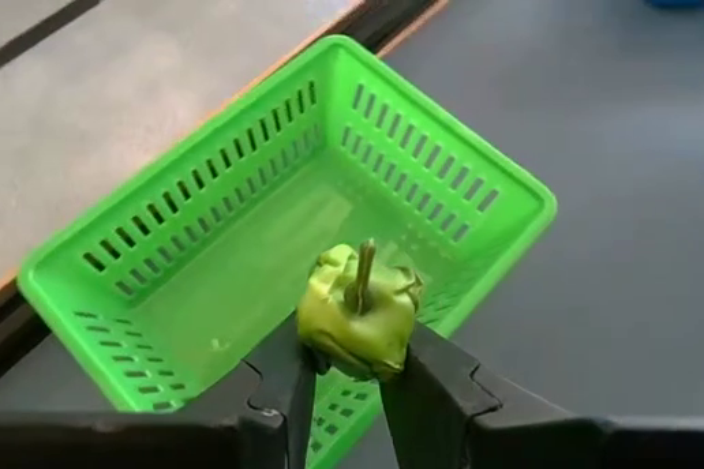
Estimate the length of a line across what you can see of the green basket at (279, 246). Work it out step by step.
True size ≈ 15.0 cm
Edges: (106, 393), (464, 126)
Size in pixels = √((464 − 106)² + (393 − 126)²) = 447 px
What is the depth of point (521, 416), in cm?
5.8
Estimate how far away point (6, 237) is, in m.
1.129
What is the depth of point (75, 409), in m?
0.178
